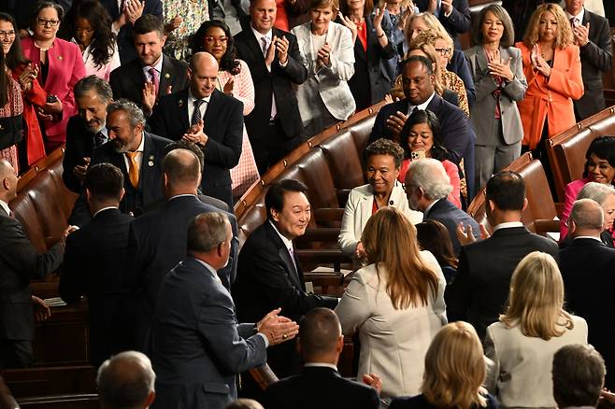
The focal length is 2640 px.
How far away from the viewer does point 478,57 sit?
2077cm

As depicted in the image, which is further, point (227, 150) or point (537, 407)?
point (227, 150)

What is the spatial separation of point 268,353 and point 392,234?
1897 millimetres

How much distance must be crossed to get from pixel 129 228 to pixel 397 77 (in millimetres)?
8624

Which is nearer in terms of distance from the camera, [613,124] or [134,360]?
[134,360]

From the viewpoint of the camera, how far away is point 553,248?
1214cm

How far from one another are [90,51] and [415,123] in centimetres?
422

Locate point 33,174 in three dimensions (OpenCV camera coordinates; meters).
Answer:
(-1.92, -0.21, 18.45)

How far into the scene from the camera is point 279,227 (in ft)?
42.6

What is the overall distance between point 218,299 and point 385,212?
3.56 ft

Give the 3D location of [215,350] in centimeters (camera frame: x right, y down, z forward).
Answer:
(-37, 59, 1058)

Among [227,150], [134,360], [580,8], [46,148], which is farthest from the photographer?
[580,8]

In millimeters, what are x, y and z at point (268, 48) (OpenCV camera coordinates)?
(-286, -1153, 19437)

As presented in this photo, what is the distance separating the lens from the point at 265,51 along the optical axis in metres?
19.6

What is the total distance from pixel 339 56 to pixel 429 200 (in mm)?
6709

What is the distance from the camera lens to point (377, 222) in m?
11.4

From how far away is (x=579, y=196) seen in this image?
14.1 metres

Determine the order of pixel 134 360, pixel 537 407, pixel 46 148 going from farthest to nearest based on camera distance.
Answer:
pixel 46 148, pixel 537 407, pixel 134 360

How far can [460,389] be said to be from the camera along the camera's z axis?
930 cm

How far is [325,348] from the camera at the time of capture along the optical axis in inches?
384

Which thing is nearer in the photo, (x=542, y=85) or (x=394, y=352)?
(x=394, y=352)

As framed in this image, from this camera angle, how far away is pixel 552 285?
10570mm

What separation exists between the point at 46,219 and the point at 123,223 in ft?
17.9
